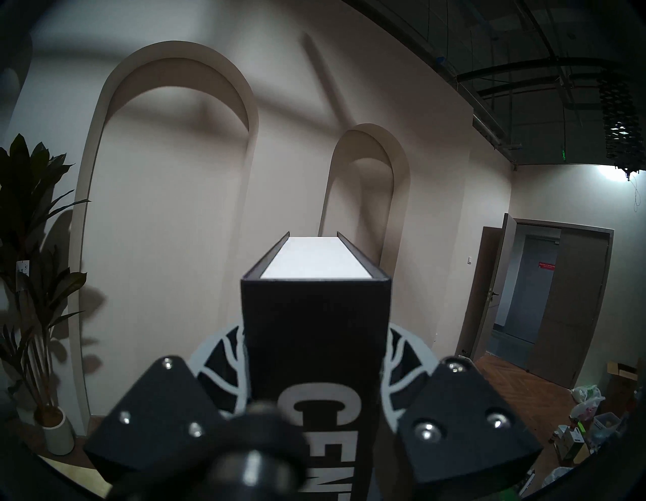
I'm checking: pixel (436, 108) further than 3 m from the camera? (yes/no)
no
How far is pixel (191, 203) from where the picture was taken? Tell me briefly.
1.35 m from the camera.
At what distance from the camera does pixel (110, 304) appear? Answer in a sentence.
That's 1.19 m.
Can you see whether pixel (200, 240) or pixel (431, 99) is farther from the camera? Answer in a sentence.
Pixel (431, 99) is the farther one.
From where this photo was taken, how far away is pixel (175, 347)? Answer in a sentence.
Its depth is about 1.41 m.
